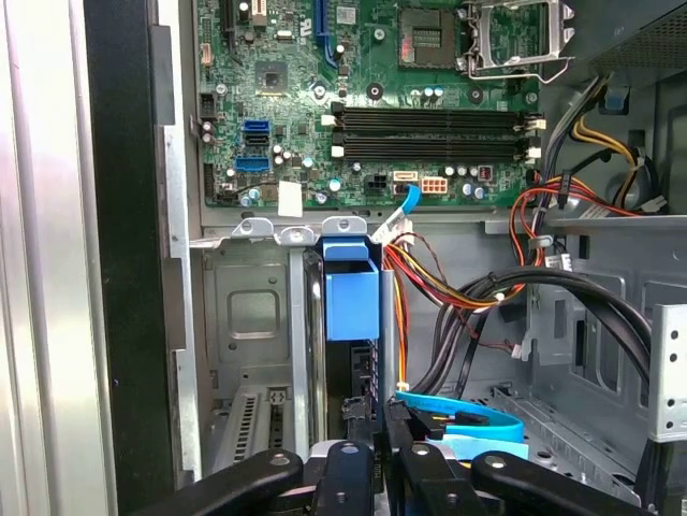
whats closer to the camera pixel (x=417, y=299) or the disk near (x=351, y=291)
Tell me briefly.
The disk near (x=351, y=291), by the look of it.
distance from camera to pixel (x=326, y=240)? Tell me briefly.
Close to 163 mm.
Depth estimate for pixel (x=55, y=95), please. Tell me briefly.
About 287 mm from the camera.
